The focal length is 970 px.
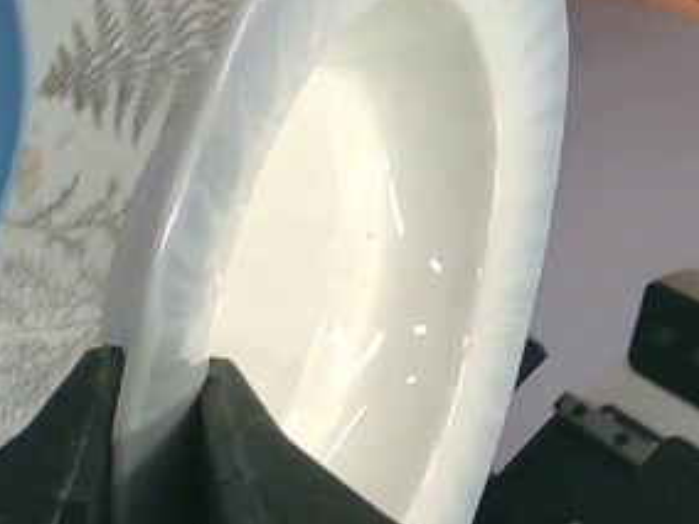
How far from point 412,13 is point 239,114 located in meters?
0.063

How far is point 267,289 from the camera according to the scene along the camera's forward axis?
18.8cm

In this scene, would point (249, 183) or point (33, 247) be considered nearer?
point (249, 183)

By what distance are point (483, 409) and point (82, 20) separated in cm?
22.7

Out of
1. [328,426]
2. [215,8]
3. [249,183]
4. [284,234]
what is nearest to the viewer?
[249,183]

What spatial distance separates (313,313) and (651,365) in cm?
21.8

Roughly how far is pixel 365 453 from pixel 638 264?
63.9 centimetres

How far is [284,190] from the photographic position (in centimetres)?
18.6

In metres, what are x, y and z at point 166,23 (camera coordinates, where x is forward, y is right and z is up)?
(0.415, -0.080, 0.104)

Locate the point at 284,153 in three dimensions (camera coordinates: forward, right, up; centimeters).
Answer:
(18.2, -1.3, 2.0)

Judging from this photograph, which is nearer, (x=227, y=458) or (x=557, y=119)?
(x=227, y=458)

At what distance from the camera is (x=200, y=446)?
0.119 meters

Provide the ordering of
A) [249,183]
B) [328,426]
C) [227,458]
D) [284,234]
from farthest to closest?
[328,426]
[284,234]
[249,183]
[227,458]

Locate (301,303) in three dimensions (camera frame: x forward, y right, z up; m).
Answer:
(0.201, -0.010, -0.009)

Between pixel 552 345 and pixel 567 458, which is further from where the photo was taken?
pixel 552 345

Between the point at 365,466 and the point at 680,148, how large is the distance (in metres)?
0.649

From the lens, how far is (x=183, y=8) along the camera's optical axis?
0.423m

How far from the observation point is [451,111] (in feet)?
0.684

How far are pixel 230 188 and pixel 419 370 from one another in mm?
114

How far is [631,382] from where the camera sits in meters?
0.393

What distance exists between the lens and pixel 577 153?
843 mm

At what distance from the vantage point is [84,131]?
387 mm

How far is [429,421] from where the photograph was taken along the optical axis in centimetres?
23.1
